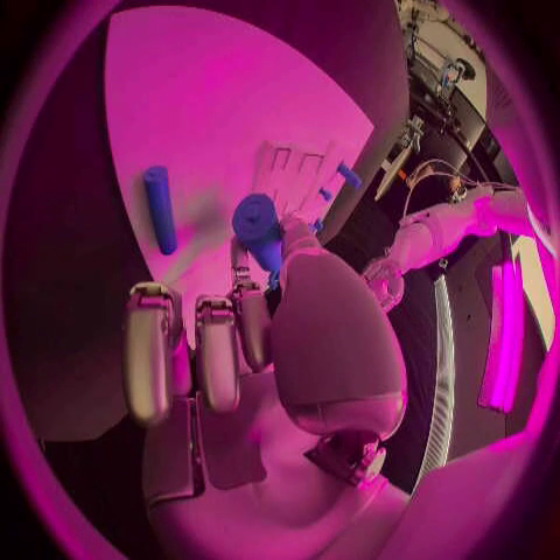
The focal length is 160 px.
(1) From the camera, how far is the point at (324, 113)? [centimetres]
Solution: 13.2 centimetres, roughly.
(2) What's the front-to-back distance from the point at (135, 243) to the point at (293, 160), relative to the camera? [centimetres]
Solution: The gap is 4.4 centimetres.
(3) Say how far the point at (287, 112) is from the point at (257, 112). [centimetres]
Solution: Best guess: 3.3 centimetres.
(4) From where this photo was taken, how far away is the point at (244, 130)? [centimetres]
Solution: Depth: 9.4 centimetres.
(5) Does the point at (257, 112) sit beyond the 18 centimetres mark from the camera?
Solution: No
